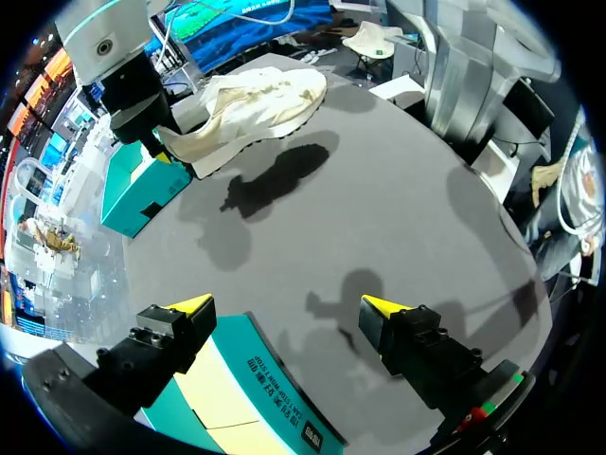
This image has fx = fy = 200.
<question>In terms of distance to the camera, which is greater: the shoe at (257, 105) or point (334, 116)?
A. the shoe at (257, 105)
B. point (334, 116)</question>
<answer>B</answer>
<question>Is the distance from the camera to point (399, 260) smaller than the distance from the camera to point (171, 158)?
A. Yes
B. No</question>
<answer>B</answer>
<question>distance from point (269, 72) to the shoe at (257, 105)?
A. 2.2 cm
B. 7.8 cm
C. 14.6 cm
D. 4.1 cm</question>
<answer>B</answer>
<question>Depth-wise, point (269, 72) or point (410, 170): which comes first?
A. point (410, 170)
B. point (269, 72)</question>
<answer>B</answer>
